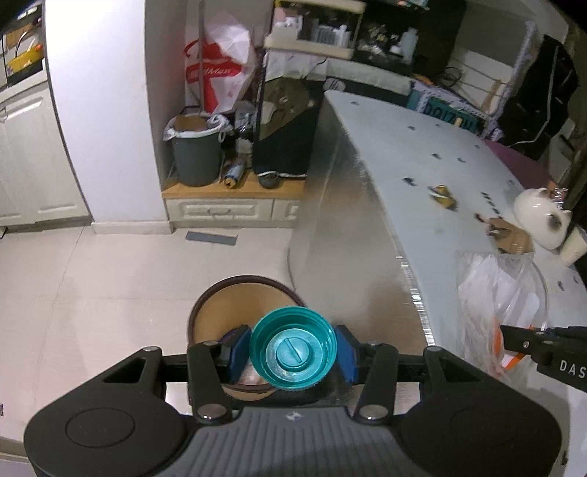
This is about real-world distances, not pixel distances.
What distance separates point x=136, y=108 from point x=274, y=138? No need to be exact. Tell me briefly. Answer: As the crow flies, point x=136, y=108 to point x=274, y=138 is 57 centimeters.
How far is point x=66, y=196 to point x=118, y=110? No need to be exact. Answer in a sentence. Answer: Measured in 3D, the distance from point x=66, y=196 to point x=118, y=110 is 59 centimeters.
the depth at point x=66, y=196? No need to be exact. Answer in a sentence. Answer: Seen from the camera, point x=66, y=196 lies at a depth of 98 centimeters.
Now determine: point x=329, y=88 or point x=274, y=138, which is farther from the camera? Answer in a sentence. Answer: In terms of distance to the camera, between point x=329, y=88 and point x=274, y=138 the larger belongs to point x=274, y=138.
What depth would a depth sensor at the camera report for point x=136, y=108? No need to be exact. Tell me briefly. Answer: Point x=136, y=108 is at a depth of 74 centimeters.
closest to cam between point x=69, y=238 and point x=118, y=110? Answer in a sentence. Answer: Between point x=118, y=110 and point x=69, y=238, the nearer to the camera turns out to be point x=118, y=110.
